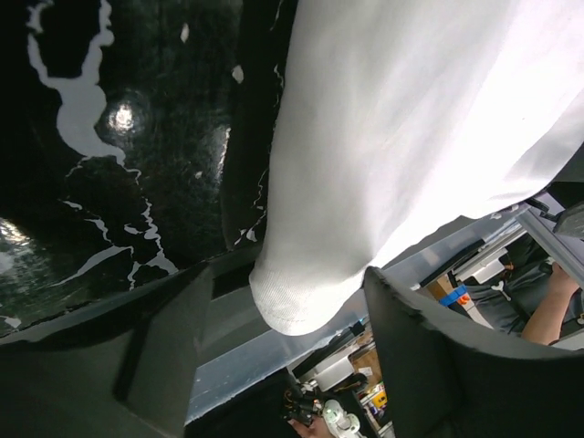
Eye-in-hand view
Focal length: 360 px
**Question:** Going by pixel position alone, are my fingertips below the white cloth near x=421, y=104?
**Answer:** yes

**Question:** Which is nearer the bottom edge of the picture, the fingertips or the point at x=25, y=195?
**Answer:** the fingertips

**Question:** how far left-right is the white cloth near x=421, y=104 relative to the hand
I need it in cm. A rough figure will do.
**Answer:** right 3

